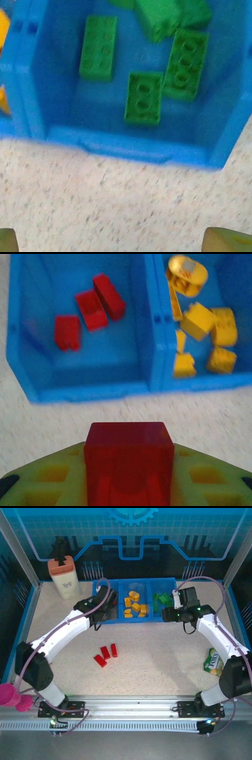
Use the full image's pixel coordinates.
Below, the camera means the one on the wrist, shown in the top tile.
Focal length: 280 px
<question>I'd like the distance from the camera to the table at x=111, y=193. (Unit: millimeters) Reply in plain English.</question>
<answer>The z-distance from the camera to the table at x=111, y=193 is 264 millimeters.</answer>
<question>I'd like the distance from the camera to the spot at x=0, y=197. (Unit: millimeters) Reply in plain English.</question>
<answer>The z-distance from the camera to the spot at x=0, y=197 is 265 millimeters.</answer>
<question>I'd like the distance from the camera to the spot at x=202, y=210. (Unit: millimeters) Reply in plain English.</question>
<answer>The z-distance from the camera to the spot at x=202, y=210 is 258 millimeters.</answer>
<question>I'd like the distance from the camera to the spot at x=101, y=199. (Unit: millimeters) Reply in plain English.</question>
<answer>The z-distance from the camera to the spot at x=101, y=199 is 262 millimeters.</answer>
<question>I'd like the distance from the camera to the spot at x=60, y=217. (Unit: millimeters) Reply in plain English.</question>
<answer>The z-distance from the camera to the spot at x=60, y=217 is 258 millimeters.</answer>
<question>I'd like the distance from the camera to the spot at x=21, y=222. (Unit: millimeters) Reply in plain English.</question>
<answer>The z-distance from the camera to the spot at x=21, y=222 is 258 millimeters.</answer>
